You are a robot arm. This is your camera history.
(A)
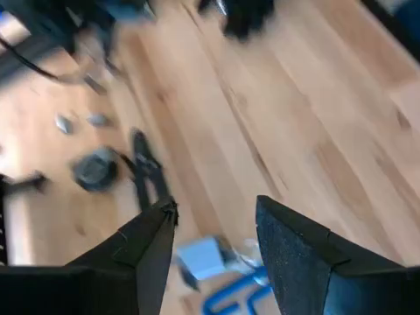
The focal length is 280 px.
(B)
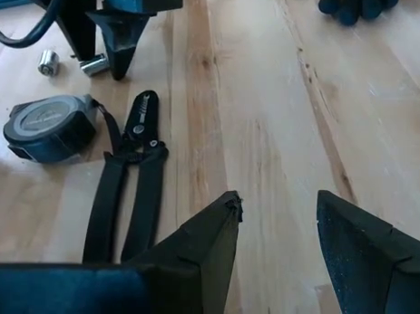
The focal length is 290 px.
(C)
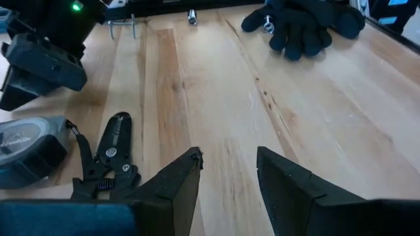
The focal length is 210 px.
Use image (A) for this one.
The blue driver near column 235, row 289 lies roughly 26.8 centimetres from the fingertips.
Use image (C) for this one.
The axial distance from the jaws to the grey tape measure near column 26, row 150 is 4.2 centimetres.
